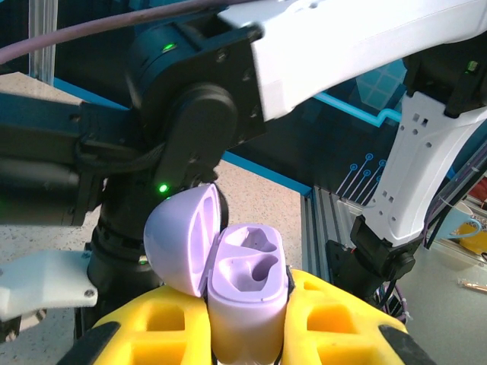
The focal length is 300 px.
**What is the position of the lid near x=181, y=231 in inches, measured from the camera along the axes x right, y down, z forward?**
(-0.6, 0.5, 2.9)

